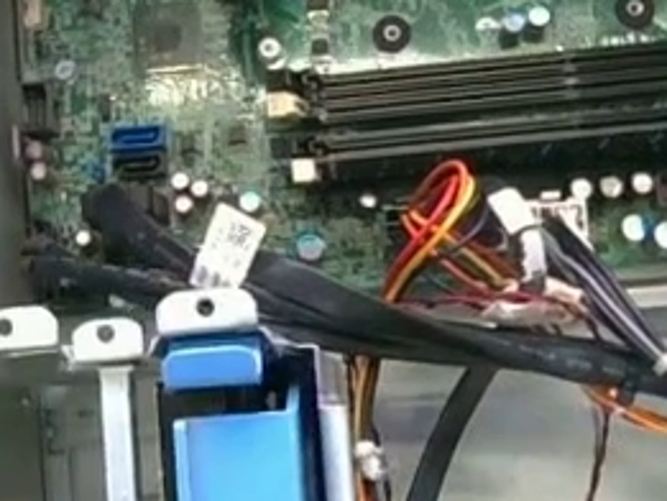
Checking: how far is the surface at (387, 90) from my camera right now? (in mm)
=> The surface at (387, 90) sits 316 millimetres from the camera.
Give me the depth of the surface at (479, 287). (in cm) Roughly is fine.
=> The estimated depth of the surface at (479, 287) from the camera is 27 centimetres.
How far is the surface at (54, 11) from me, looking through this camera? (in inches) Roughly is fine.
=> The distance between the lens and the surface at (54, 11) is 13 inches.
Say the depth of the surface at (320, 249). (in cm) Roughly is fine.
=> In this image, the depth of the surface at (320, 249) is roughly 31 centimetres.
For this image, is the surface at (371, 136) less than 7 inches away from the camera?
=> No
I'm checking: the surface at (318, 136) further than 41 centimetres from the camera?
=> No
